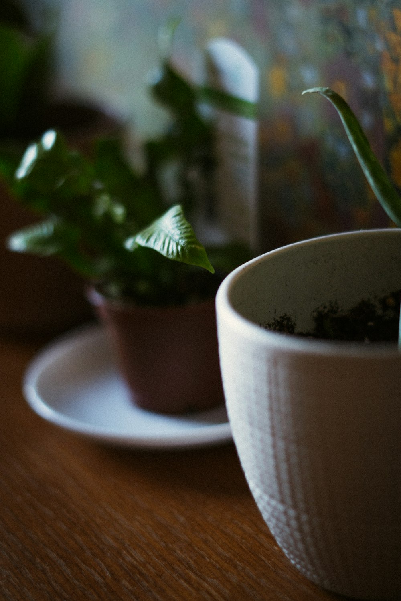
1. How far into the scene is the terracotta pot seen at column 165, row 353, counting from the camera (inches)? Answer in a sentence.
Its depth is about 21.6 inches.
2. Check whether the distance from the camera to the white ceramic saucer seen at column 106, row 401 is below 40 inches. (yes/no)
Yes
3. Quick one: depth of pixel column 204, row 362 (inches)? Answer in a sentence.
That's 21.8 inches.
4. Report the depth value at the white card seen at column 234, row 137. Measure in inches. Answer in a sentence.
I'd estimate 23.4 inches.
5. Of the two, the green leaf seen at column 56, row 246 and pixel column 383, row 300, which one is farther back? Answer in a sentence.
The farther one is the green leaf seen at column 56, row 246.
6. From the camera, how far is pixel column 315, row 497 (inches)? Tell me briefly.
Approximately 15.6 inches.
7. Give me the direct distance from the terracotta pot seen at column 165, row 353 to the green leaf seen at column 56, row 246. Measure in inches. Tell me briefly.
Best guess: 3.1 inches.
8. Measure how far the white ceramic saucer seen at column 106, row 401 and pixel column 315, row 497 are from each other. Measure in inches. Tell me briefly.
About 8.6 inches apart.
